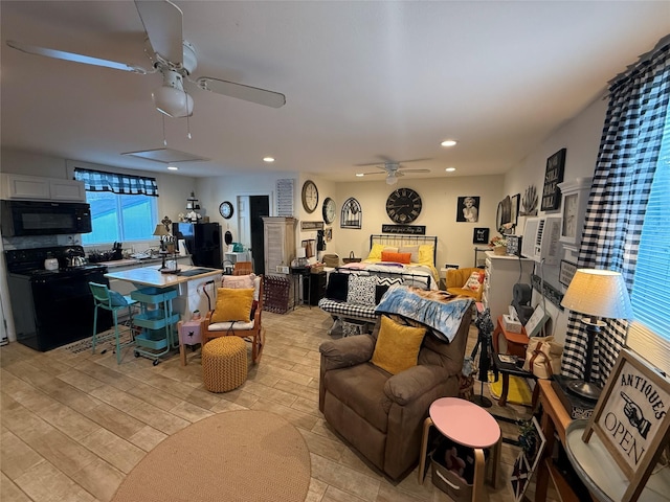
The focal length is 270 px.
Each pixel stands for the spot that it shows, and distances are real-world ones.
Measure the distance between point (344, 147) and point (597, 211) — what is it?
2.41 meters

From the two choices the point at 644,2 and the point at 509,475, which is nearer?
the point at 644,2

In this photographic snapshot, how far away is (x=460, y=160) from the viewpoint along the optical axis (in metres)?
4.01

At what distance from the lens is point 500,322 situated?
2.82m

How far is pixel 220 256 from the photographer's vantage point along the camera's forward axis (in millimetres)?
6109

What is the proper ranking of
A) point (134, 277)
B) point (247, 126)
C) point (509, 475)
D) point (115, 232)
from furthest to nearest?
point (115, 232) → point (134, 277) → point (247, 126) → point (509, 475)

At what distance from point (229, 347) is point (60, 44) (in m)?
2.36

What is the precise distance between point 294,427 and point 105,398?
178 cm

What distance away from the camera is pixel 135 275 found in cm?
332

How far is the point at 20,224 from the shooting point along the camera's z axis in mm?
3398

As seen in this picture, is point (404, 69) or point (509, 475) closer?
point (404, 69)

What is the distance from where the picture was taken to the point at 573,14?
3.54 feet

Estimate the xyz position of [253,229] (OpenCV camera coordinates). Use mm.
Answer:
(-1743, -461, 5902)

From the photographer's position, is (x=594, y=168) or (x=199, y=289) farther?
(x=199, y=289)

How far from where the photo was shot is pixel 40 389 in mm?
2596

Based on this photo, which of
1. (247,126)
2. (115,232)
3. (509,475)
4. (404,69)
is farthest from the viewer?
(115,232)

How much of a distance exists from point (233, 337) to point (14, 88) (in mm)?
2457

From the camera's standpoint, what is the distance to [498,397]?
2.52 m

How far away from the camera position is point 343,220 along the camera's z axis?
22.4ft

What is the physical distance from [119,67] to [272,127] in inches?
55.0

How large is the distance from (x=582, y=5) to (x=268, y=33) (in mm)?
1244

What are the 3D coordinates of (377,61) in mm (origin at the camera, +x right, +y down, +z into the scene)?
(221, -989, 1430)

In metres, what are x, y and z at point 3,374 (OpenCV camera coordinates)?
(-3.39, 1.27, 2.81)
